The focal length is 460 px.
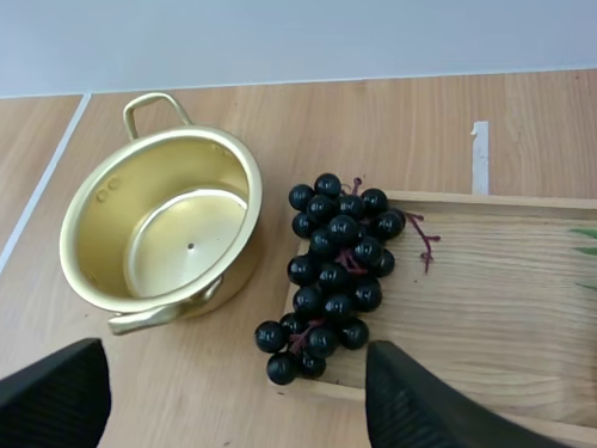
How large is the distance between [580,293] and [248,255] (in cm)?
23.0

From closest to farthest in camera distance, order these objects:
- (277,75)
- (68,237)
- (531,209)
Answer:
(531,209) → (68,237) → (277,75)

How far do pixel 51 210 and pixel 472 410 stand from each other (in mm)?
495

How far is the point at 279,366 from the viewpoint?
28.7 cm

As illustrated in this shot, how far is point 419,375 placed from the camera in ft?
0.30

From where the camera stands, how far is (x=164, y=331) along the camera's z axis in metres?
0.37

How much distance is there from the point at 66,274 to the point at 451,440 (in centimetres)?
33.1

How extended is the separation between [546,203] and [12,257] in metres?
0.48

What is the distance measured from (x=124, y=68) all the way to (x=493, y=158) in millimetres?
399

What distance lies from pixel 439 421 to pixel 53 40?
0.56 m

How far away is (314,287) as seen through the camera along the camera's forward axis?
308 mm

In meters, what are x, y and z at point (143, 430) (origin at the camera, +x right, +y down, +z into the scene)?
(-0.115, 0.153, 0.336)

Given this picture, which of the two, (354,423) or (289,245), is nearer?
(354,423)

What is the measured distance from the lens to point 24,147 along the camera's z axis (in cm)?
54.2

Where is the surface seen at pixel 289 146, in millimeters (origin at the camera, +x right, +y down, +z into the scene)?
(-9, -74, 445)

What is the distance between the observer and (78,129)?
535 mm

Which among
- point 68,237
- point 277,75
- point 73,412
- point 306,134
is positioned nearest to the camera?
point 73,412

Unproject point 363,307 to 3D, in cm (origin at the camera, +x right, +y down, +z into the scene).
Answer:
(4.2, 5.5, 30.3)

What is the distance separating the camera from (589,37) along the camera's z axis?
381mm

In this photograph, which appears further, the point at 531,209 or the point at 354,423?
the point at 531,209

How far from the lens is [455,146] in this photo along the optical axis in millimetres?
399

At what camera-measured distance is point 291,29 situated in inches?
16.87

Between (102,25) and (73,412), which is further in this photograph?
(102,25)
